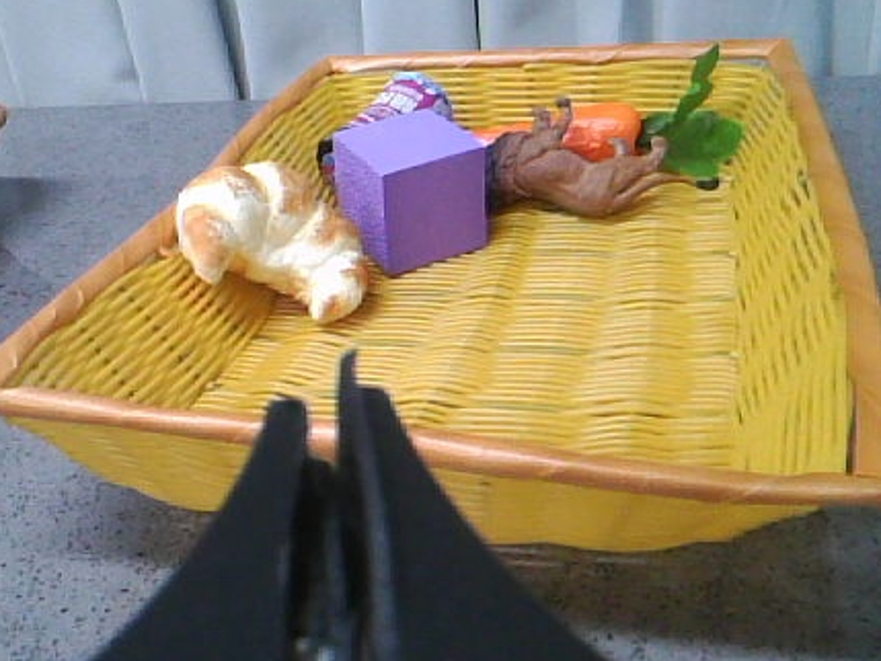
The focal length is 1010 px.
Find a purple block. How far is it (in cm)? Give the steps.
Location: (411, 169)
Endpoints: (397, 116), (433, 261)
Apparent span = √((433 - 397)² + (261 - 116)²) = 149 px
Physical span ≈ 7.9 cm
Depth = focal length · physical span / apparent span = 1010 · 7.9 / 149 = 53.6 cm
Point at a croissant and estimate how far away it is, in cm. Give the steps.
Location: (257, 220)
Endpoints: (180, 199), (365, 265)
Apparent span = √((365 - 180)² + (265 - 199)²) = 196 px
Physical span ≈ 9.3 cm
Depth = focal length · physical span / apparent span = 1010 · 9.3 / 196 = 47.9 cm
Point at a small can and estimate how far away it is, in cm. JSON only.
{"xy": [411, 91], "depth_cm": 58.3}
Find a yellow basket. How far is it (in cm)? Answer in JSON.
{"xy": [662, 374], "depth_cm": 40.8}
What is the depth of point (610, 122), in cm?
56.1
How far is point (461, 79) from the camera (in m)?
0.62
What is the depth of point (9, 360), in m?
0.36
